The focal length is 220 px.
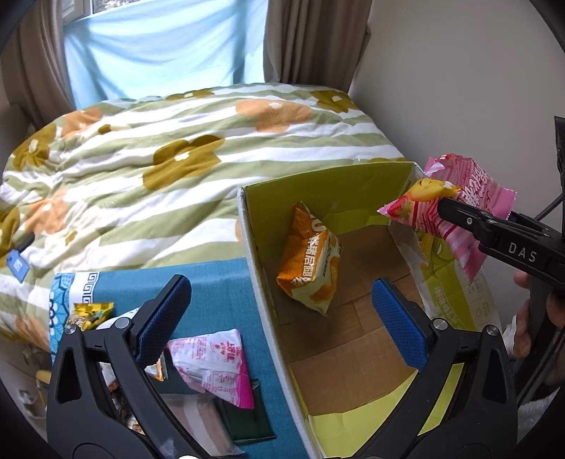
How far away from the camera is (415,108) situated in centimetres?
68.8

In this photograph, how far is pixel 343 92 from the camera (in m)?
1.047

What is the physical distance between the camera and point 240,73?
1038 mm

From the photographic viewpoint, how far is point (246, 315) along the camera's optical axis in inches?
9.92

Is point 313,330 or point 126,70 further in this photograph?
point 126,70

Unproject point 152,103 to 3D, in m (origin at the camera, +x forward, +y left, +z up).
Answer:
(0.759, 0.589, 0.511)

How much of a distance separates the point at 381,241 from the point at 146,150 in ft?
2.405

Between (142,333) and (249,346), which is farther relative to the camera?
(249,346)

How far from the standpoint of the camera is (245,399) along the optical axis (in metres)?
0.168

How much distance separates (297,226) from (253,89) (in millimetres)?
935

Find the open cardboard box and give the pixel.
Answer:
[247, 226]

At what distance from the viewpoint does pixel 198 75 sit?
0.945m

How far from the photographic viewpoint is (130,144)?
0.613m

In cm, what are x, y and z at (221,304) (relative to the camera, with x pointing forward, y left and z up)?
(25.7, 7.8, -11.3)

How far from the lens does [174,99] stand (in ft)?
2.656

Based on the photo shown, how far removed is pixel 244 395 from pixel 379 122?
112.1 centimetres

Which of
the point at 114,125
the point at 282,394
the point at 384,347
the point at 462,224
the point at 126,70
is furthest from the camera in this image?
the point at 126,70

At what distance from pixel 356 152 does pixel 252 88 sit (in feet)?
2.012
